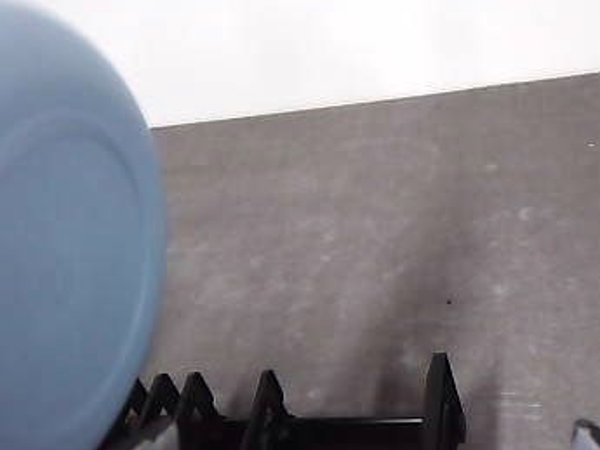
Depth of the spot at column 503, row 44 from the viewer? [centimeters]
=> 75.6 cm
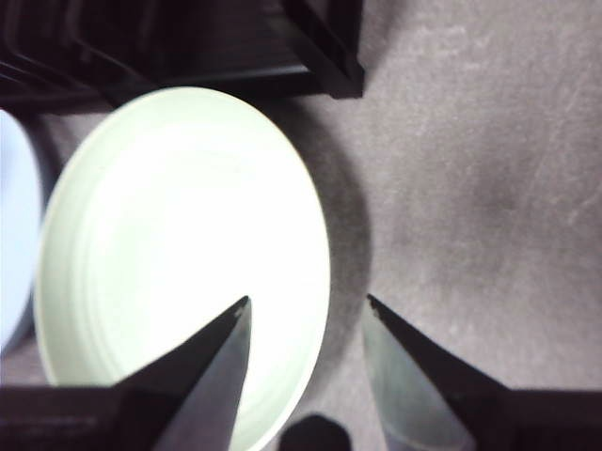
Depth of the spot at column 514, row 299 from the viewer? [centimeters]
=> 17.2 cm
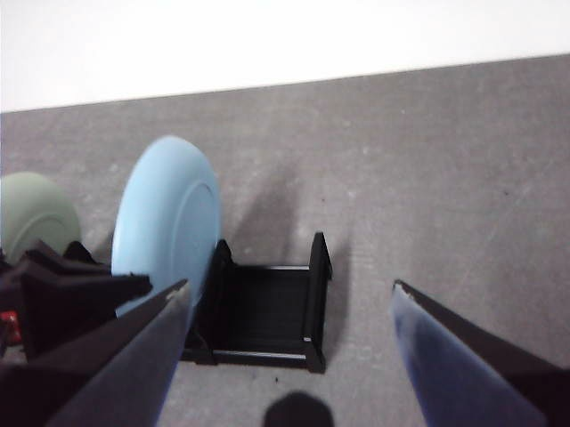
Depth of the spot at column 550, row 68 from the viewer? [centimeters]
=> 62.8 cm
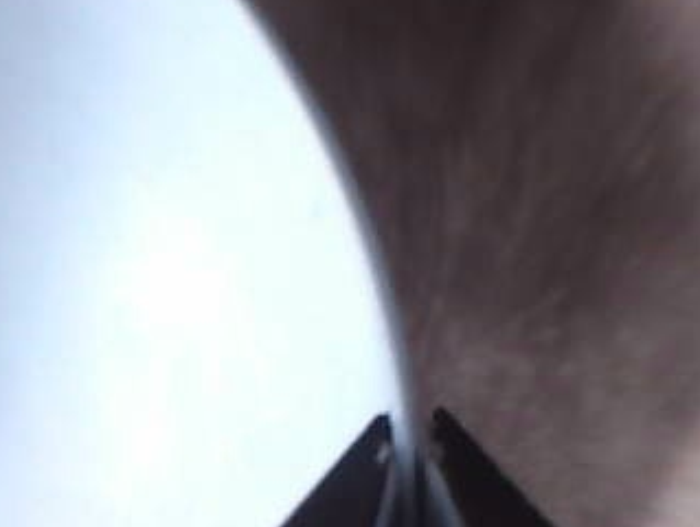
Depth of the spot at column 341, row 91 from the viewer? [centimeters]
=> 19.7 cm
